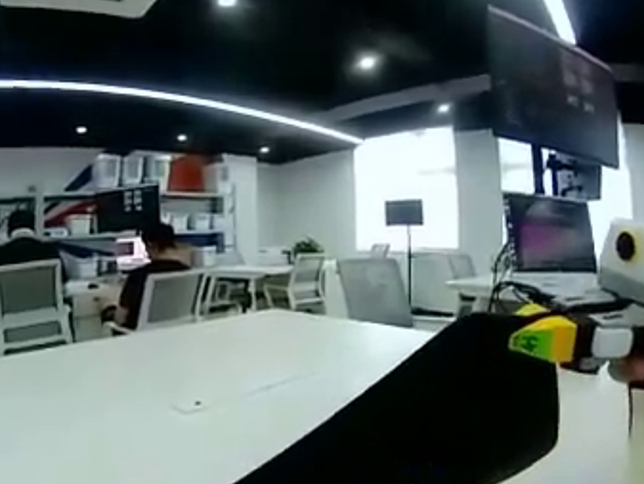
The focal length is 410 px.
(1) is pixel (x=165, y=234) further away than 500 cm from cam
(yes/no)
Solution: no
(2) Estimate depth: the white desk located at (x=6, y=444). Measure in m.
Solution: The camera is 0.363 m from the white desk located at (x=6, y=444).
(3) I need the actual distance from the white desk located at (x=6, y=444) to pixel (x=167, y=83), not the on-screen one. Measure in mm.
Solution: Estimated: 4405 mm.
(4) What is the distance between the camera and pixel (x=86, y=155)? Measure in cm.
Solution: It's 493.0 cm away.
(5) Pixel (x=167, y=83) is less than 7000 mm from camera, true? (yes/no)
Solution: yes
